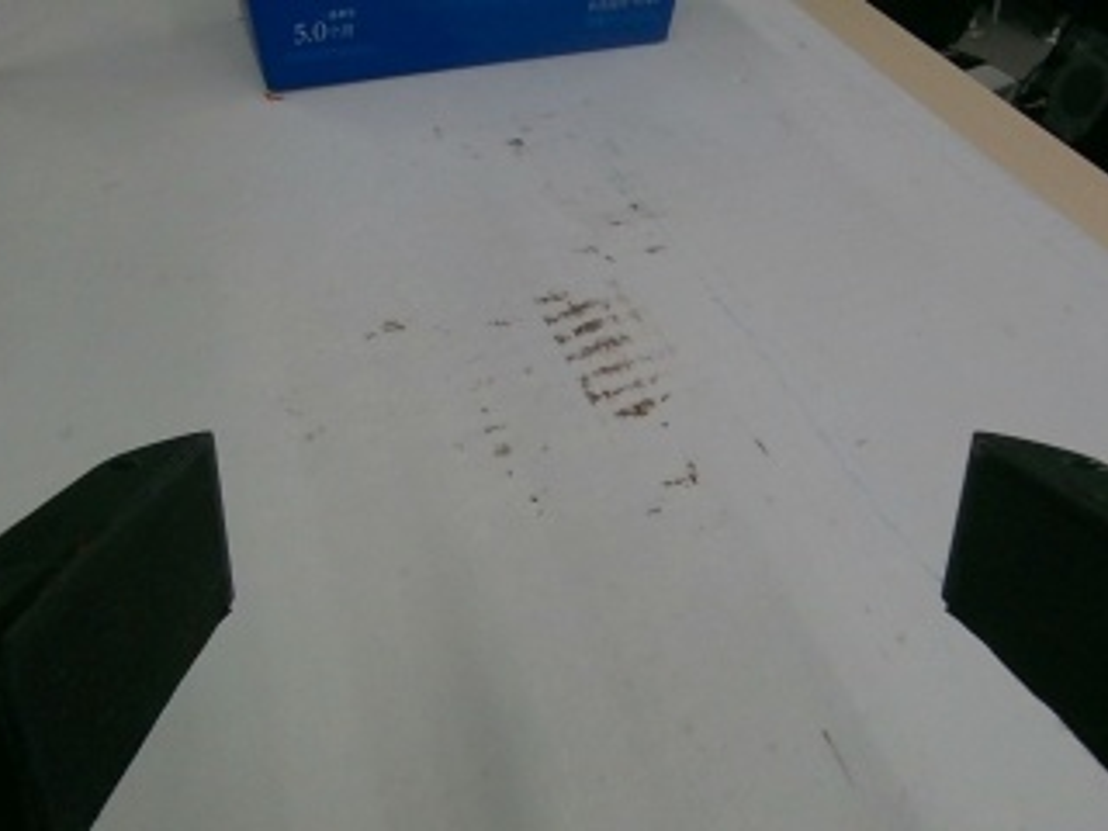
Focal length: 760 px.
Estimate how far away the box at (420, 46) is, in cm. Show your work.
Physical size ≈ 21.9 cm
Edge pixels: (254, 46), (628, 46)
Size in pixels = 628 − 254 = 374 px
Distance = focal length × physical size / size in pixels = 760 × 21.9 / 374 = 44.5 cm
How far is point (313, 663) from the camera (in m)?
0.22
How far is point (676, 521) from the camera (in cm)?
25.8
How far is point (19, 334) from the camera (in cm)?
29.4
